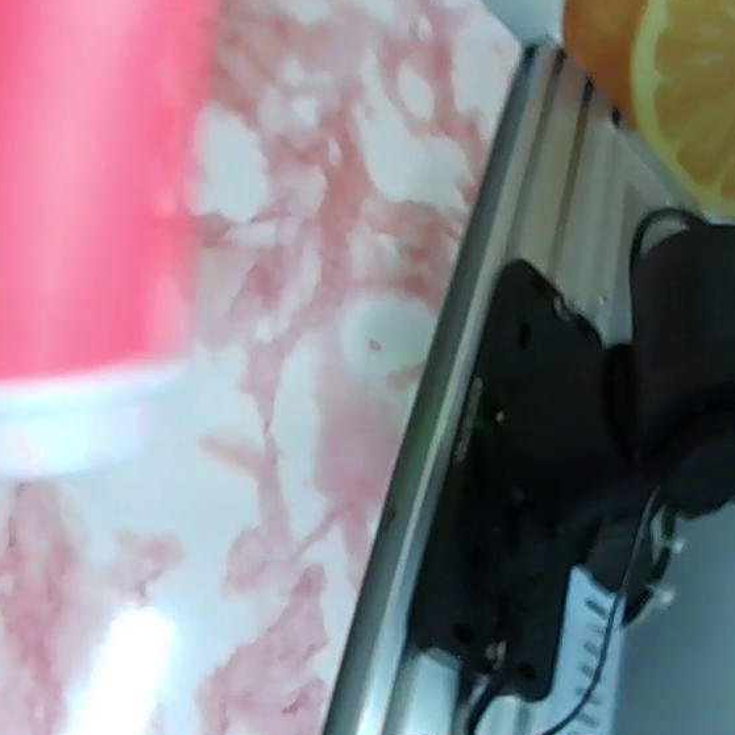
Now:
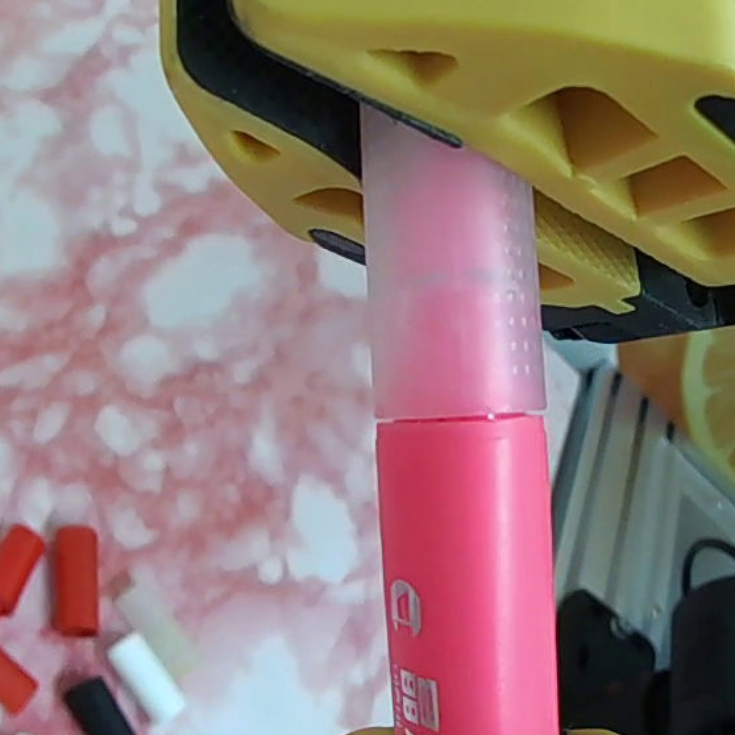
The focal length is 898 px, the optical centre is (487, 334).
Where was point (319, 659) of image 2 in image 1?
[218, 308]
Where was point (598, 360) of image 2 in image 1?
[541, 36]
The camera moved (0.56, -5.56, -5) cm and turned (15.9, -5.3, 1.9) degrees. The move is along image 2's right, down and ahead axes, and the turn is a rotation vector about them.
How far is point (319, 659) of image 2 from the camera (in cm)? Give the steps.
Match in image 1: (218, 308)
Lens distortion: too large to triangulate
Depth by eye ≈ 33.9 cm
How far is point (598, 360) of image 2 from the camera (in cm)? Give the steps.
Match in image 1: (541, 36)
Lens distortion: too large to triangulate
Depth by eye ≈ 63.9 cm
